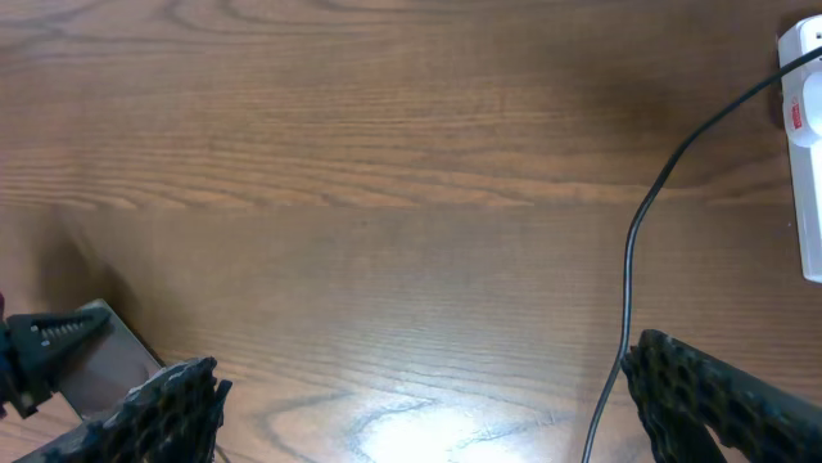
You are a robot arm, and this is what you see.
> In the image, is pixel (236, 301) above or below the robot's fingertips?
above
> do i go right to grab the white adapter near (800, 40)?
yes
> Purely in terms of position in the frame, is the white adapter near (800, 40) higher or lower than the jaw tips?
higher
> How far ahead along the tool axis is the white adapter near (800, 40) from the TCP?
about 28.0 cm
